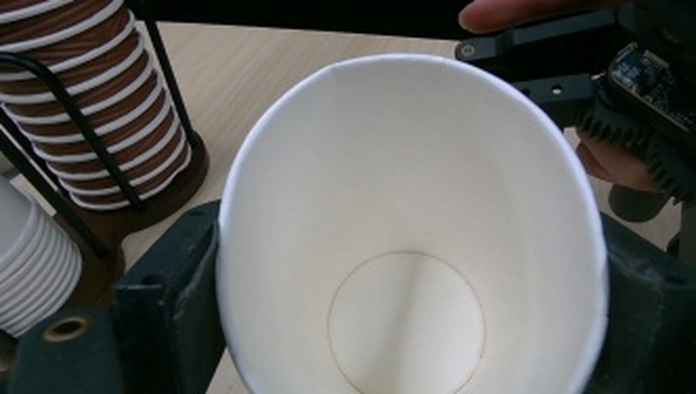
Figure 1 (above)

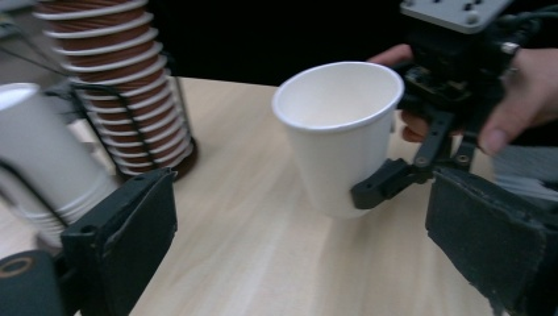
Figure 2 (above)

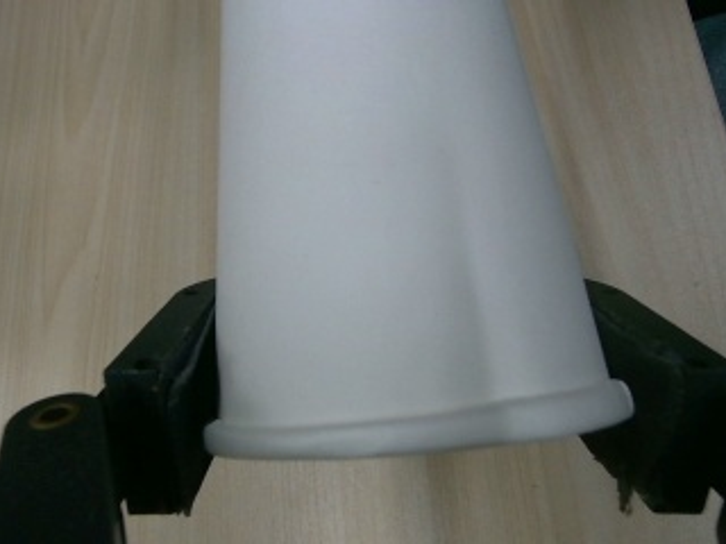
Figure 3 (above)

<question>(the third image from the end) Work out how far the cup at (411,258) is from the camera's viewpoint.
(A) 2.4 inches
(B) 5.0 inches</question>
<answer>B</answer>
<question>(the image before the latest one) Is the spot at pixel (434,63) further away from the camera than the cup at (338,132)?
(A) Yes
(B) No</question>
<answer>A</answer>
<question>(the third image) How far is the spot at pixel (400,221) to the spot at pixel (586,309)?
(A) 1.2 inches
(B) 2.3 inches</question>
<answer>A</answer>
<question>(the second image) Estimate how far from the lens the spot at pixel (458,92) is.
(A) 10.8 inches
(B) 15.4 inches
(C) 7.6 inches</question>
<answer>C</answer>
